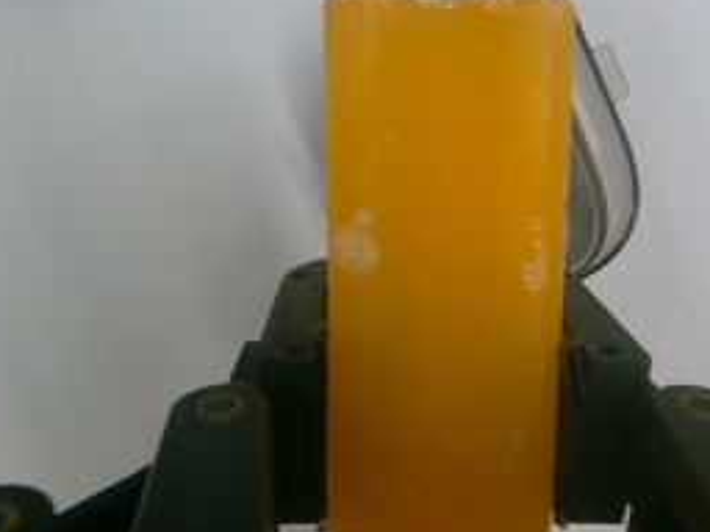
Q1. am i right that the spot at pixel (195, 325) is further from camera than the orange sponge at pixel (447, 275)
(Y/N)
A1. Y

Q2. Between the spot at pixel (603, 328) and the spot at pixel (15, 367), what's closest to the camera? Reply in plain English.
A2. Comparing the spot at pixel (603, 328) and the spot at pixel (15, 367), the smaller distance from the camera belongs to the spot at pixel (603, 328).

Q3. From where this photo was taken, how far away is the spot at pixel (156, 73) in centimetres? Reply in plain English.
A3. The camera sees the spot at pixel (156, 73) at a depth of 25.7 cm.

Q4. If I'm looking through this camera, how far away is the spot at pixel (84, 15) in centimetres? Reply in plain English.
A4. The camera is separated from the spot at pixel (84, 15) by 25.9 cm.

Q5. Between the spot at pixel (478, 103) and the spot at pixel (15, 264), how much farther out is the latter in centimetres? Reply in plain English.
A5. The additional distance from the camera to the spot at pixel (15, 264), beyond the spot at pixel (478, 103), is 17.2 cm.

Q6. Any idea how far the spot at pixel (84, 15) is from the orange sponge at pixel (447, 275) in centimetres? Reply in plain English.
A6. A straight line from the spot at pixel (84, 15) to the orange sponge at pixel (447, 275) would be 24.8 cm long.

